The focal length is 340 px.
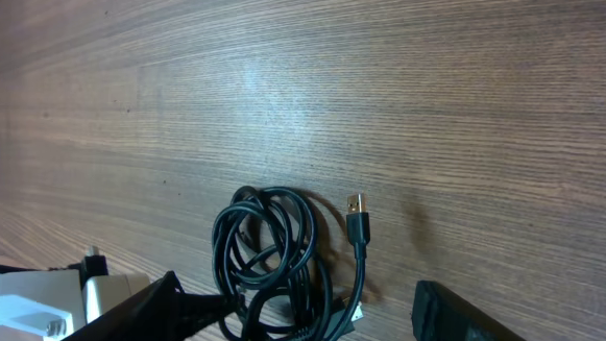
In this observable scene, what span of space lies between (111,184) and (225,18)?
0.255 m

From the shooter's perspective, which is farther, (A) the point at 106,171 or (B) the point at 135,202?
(A) the point at 106,171

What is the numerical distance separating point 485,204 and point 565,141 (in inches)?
2.24

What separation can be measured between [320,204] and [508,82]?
15.5cm

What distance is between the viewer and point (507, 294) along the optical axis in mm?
211

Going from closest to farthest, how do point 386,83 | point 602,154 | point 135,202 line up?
1. point 602,154
2. point 386,83
3. point 135,202

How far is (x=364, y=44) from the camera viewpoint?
0.256 m

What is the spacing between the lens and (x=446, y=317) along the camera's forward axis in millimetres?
78

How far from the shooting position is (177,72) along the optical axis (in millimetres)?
359

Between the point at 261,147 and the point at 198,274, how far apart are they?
6.01 inches

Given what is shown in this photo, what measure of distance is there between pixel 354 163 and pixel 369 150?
16 mm

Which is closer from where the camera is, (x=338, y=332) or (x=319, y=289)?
(x=338, y=332)

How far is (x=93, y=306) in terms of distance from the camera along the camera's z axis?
0.444 ft

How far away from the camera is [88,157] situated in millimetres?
449

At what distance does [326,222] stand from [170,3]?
29.0 centimetres

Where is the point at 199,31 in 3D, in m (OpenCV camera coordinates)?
(-0.105, -0.141, 0.342)

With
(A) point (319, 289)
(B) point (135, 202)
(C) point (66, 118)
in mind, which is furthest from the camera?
(C) point (66, 118)

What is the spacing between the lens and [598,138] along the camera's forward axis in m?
0.189

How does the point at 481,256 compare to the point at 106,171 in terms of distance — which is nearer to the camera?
the point at 481,256

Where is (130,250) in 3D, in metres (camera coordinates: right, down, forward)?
(-0.208, 0.097, 0.405)

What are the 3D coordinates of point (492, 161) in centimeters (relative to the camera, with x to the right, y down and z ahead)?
(12.0, -0.6, 21.4)

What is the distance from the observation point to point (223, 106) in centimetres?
32.7

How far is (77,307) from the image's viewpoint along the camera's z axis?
139 mm
